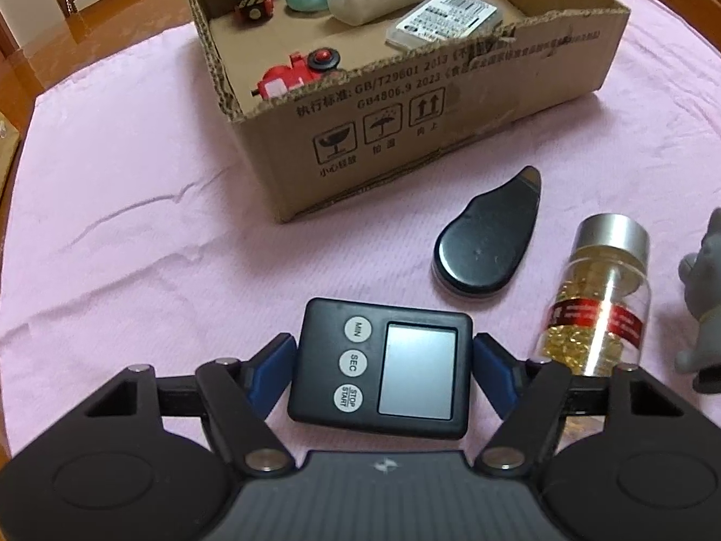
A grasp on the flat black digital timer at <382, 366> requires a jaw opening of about 6.6 cm.
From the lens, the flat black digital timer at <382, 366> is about 14.5 cm away.
